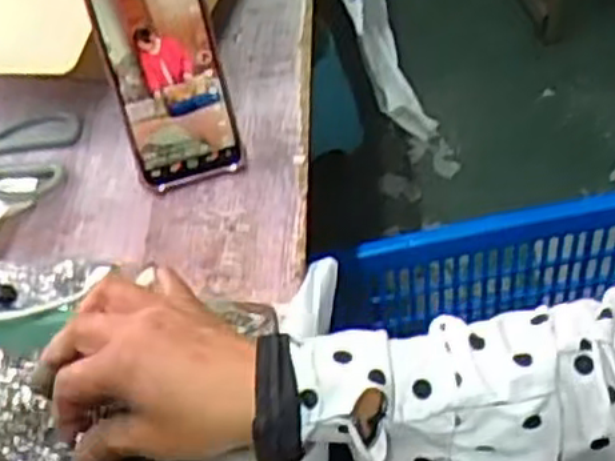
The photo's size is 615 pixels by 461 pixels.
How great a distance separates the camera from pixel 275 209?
64.8 cm

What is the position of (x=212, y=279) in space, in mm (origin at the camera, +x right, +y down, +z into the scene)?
(-64, 33, 615)

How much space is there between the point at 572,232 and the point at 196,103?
59.7cm

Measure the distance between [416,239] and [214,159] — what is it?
432mm

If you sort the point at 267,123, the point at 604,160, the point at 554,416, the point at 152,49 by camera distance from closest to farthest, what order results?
the point at 554,416, the point at 152,49, the point at 267,123, the point at 604,160

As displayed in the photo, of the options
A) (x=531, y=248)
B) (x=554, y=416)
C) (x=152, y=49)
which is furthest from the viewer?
(x=531, y=248)

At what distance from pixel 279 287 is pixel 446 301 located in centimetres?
57.8

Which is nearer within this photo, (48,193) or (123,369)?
(123,369)

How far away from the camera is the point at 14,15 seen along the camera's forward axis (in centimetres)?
71.3

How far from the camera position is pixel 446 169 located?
170.6 centimetres

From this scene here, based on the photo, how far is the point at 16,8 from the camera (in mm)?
708

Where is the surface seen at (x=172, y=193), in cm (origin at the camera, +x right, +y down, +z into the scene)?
(-10.0, -2.7, 66.9)

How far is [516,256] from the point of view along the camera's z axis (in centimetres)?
109.9

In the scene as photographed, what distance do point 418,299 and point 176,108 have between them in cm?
57.0

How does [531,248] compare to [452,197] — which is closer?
[531,248]

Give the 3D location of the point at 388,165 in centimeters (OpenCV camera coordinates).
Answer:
(15.5, -12.3, 170.7)

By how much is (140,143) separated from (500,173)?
1175 millimetres

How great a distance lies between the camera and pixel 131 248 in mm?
647

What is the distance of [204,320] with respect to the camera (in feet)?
1.492

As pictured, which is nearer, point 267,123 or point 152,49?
point 152,49

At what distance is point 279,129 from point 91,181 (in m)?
0.149

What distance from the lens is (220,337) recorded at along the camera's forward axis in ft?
1.453

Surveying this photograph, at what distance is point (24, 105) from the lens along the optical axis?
0.747 meters
